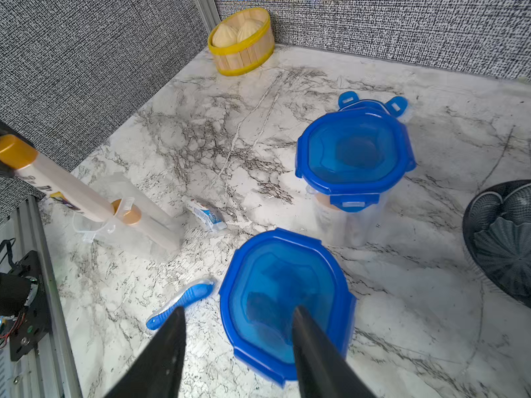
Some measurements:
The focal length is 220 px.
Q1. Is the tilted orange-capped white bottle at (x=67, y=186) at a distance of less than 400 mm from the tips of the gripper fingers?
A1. yes

